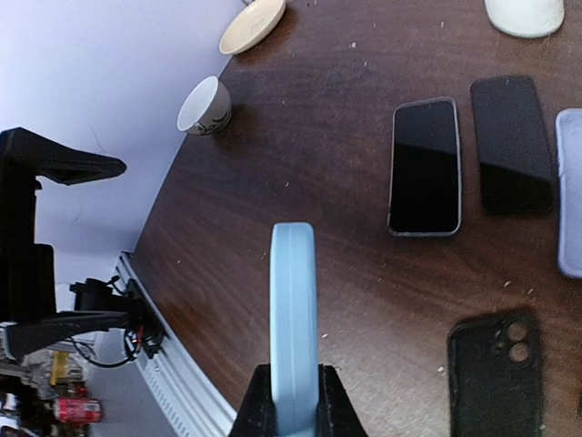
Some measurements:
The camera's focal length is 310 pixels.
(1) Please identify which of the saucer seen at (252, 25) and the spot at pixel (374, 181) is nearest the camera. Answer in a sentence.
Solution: The nearer one is the spot at pixel (374, 181).
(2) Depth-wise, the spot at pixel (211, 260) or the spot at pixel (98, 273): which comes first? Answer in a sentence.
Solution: That's the spot at pixel (211, 260).
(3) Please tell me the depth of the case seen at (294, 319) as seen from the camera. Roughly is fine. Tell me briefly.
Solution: Estimated at 7 centimeters.
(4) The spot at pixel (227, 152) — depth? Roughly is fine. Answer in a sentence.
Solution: The depth is 51 centimeters.
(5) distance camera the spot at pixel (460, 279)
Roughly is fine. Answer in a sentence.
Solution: I'd say 23 centimeters.
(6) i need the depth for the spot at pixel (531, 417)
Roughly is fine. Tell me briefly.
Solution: Looks like 15 centimeters.
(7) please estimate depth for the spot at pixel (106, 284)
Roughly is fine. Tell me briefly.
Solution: Depth: 46 centimeters.
